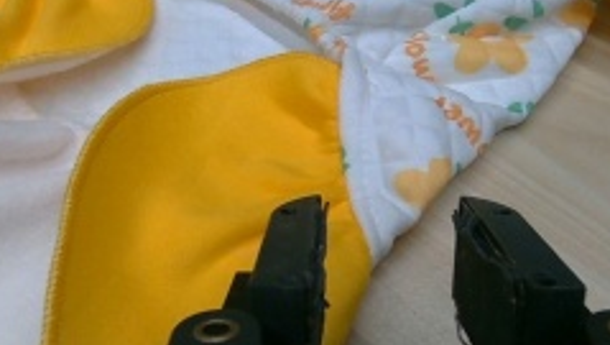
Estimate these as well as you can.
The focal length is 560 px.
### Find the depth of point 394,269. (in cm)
Around 14.2 cm

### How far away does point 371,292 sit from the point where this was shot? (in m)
Around 0.139 m

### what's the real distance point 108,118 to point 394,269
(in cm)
Around 8.6 cm

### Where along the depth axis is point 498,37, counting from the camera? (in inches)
Around 7.5 in

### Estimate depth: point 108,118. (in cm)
Around 15.3 cm

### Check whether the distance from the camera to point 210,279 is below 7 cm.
No

